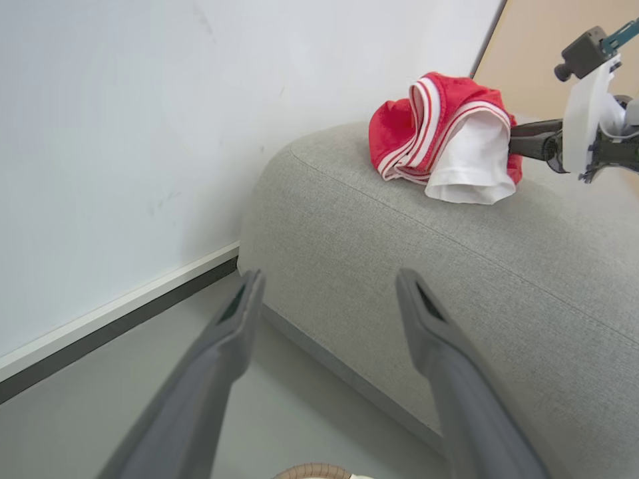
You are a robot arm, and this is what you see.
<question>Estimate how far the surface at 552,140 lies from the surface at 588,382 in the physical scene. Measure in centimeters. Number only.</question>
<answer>23.6</answer>
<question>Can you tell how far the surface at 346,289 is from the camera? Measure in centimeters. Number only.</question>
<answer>38.1</answer>
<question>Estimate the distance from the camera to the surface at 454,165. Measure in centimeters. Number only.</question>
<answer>32.6</answer>
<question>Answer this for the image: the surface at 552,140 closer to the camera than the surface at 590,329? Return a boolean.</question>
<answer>false</answer>
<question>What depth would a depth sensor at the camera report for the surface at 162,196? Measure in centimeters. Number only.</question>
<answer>45.2</answer>
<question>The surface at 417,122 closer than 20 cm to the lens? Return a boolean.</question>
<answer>false</answer>
